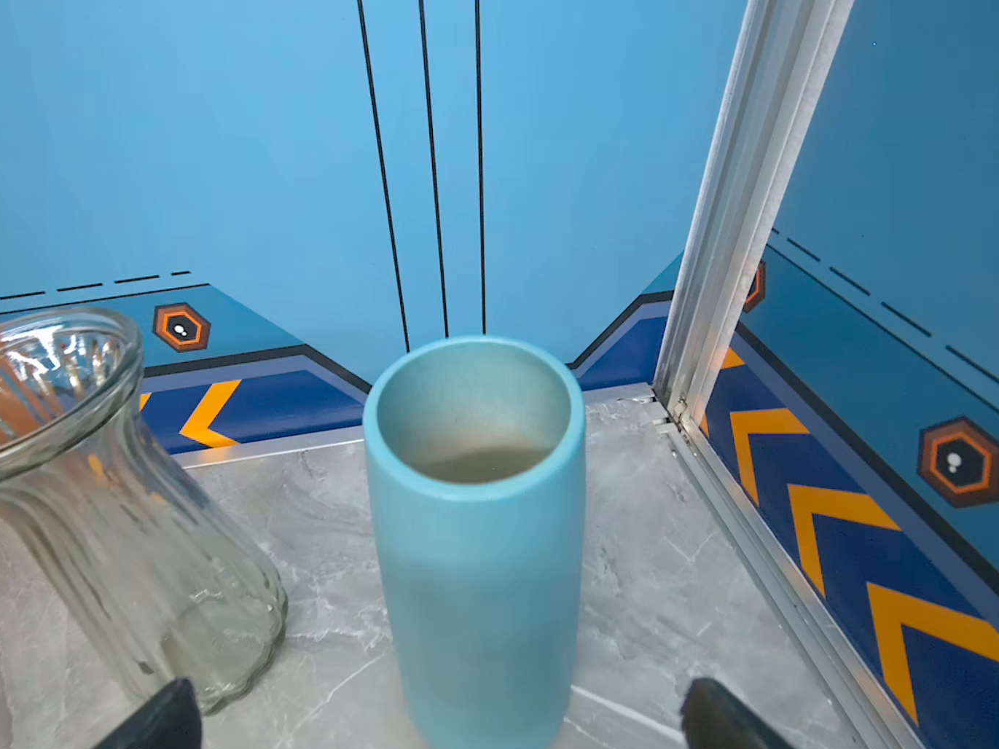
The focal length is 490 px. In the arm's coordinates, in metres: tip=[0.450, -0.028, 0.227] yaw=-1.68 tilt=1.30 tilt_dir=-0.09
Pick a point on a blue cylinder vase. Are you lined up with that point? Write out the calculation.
Blue cylinder vase: at (476, 560)
Where the gripper would land if lowered vertically: below the picture
Offset right in the picture ~ 0.011 m
Offset up in the picture ~ 0.047 m
Picture right, in the arm's axes = (cos(yaw), sin(yaw)) = (cos(-1.68), sin(-1.68)) = (-0.109, -0.994)
Picture up, in the arm's axes = (-sin(yaw), cos(yaw)) = (0.994, -0.109)
Move = offset right * picture right + offset up * picture up = 0.011 * (-0.109, -0.994) + 0.047 * (0.994, -0.109) = (0.046, -0.016) m
Goal = tip + move = (0.450, -0.028) + (0.046, -0.016) = (0.496, -0.044) m
Length of the move = sqrt(0.046**2 + (-0.016)**2) = 0.049 m
Lined up (within 0.02 m)? 0.049 >= 0.02, so no
